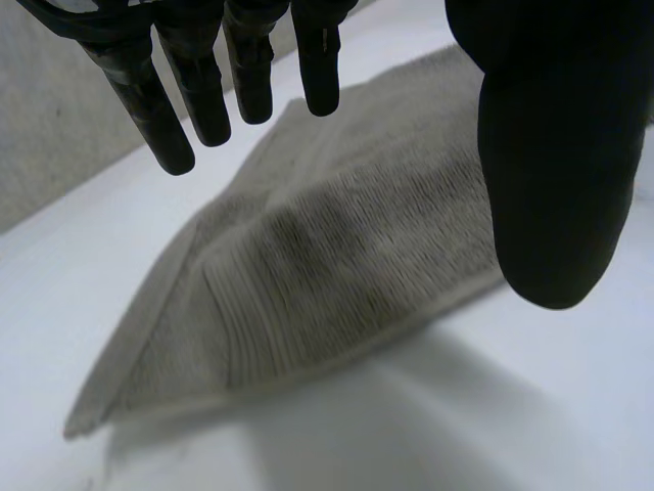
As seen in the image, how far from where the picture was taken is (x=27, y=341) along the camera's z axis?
11.80 inches

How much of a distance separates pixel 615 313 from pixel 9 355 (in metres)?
0.382

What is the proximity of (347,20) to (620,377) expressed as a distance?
77.6 cm

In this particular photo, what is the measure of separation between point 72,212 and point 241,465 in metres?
0.472

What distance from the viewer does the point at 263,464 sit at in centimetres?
17.9

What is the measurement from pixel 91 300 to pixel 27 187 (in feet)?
1.347

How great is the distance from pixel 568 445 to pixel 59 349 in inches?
12.01

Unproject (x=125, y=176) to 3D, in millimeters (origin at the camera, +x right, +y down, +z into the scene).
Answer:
(-277, -99, 545)

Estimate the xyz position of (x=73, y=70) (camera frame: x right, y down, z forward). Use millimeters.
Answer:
(-371, -260, 578)

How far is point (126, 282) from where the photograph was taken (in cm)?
31.1

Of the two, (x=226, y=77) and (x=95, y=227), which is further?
(x=226, y=77)

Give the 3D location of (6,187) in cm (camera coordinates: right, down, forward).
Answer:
(-47.0, -9.0, 58.2)

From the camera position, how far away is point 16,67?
1.786 feet

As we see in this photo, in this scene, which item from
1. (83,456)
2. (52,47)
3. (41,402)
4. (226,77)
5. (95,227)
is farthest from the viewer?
(226,77)

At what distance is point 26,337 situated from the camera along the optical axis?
0.304 meters

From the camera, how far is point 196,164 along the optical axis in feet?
1.487

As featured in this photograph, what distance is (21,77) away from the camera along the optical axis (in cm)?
55.1

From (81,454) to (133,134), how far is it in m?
0.562

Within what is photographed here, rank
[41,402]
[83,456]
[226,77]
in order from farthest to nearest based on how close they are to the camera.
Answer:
[226,77] → [41,402] → [83,456]

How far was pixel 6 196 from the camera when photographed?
1.920ft

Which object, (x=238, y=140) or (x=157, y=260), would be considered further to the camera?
(x=238, y=140)

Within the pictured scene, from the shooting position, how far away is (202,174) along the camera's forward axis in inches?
16.53

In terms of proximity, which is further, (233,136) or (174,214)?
(233,136)
